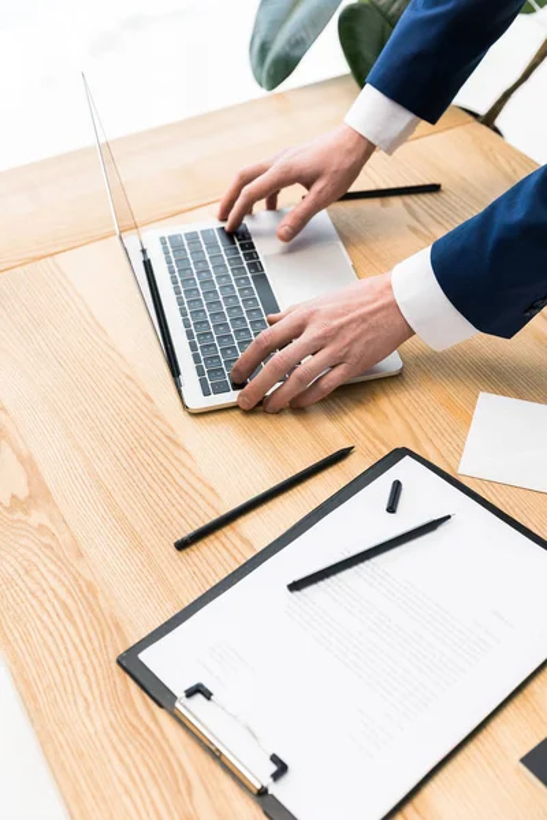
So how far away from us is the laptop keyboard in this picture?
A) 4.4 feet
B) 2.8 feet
A)

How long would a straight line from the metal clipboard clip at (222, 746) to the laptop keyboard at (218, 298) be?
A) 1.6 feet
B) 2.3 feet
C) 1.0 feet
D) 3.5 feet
A)

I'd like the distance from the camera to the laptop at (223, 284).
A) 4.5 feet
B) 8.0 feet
A)

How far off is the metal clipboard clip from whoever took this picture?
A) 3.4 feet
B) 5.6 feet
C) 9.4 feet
A)

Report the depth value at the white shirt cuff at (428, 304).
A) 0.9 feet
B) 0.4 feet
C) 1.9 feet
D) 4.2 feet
D)

